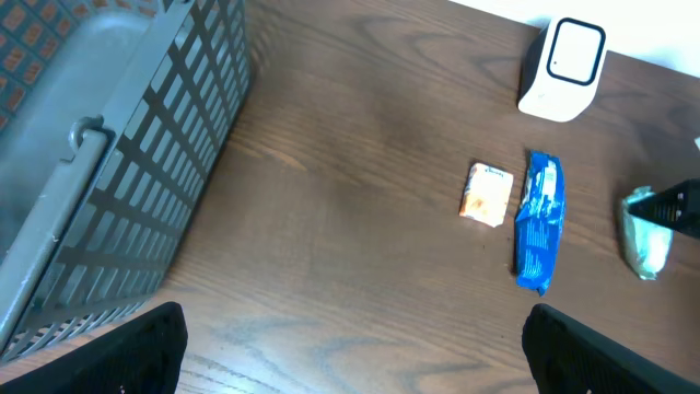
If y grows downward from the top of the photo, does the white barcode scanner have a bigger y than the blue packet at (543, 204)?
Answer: No
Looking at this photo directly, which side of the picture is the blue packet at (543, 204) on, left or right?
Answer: Right
